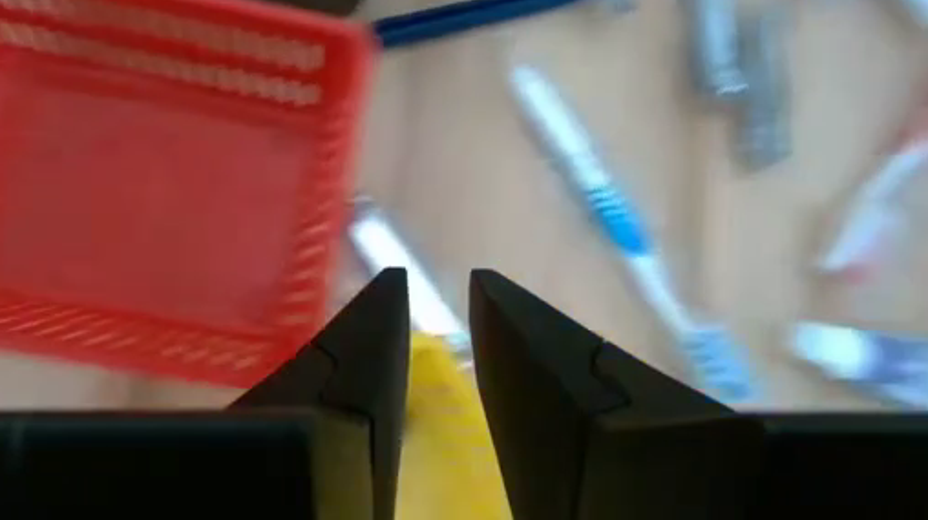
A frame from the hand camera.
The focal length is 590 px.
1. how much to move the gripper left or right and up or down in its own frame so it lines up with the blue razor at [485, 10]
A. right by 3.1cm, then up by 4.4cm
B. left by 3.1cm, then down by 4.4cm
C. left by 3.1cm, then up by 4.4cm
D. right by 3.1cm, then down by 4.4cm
A
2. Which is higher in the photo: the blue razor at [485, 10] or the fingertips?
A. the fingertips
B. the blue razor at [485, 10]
B
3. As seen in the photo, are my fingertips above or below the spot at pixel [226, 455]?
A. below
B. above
B
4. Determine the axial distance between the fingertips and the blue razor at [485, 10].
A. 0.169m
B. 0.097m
A
